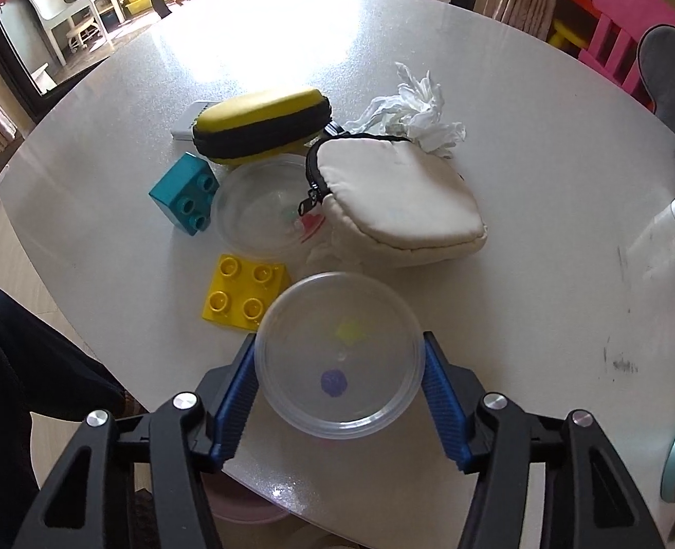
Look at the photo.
| true distance the crumpled tissue @ column 415, row 109 to the yellow toy brick @ column 245, row 297 | 13.4 cm |
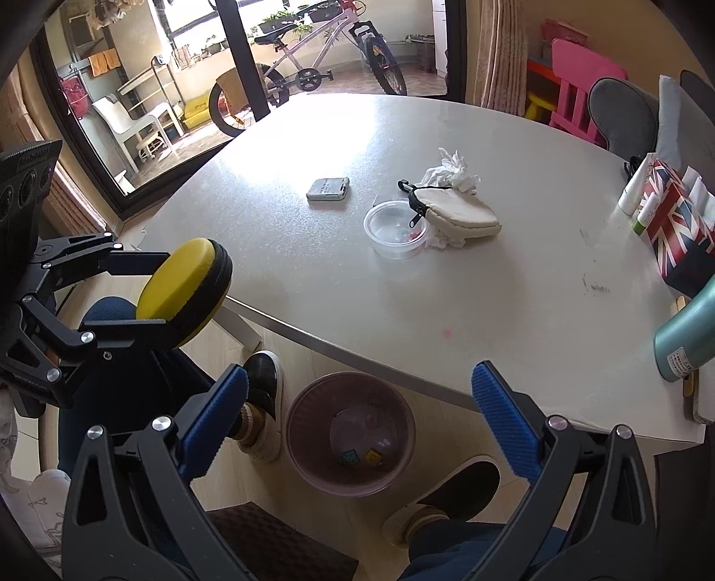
| true distance the surface at column 162, row 320 to the surface at column 174, row 169 | 162.8 cm |
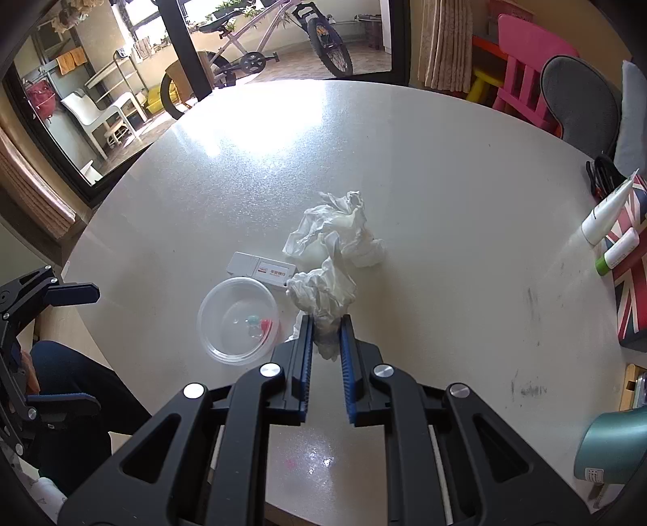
| true distance the white table @ column 445, row 194 to the surface at column 214, row 141 | 32.3 cm |
